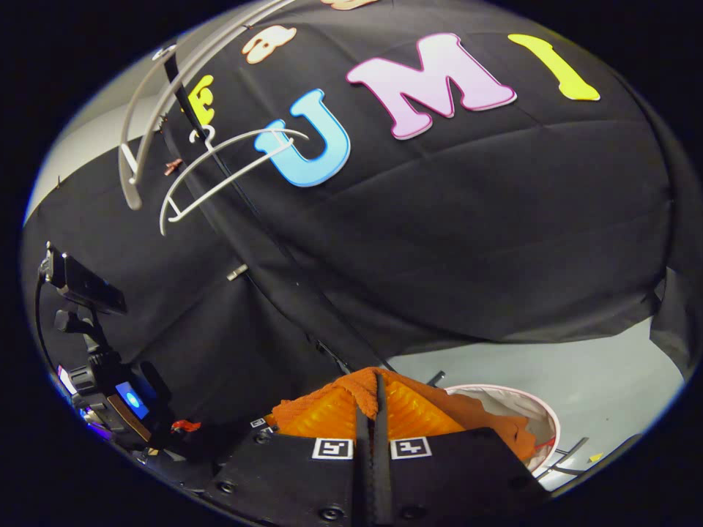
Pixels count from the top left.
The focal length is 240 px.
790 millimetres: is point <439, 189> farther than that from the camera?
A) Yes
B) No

B

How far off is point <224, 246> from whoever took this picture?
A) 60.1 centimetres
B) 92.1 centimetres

B

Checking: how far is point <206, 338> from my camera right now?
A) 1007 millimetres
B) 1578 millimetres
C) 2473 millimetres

A

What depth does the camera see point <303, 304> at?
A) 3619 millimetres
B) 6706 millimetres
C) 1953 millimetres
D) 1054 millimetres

D

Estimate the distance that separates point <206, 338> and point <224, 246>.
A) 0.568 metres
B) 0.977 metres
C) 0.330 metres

A

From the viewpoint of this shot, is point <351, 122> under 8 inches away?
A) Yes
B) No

B

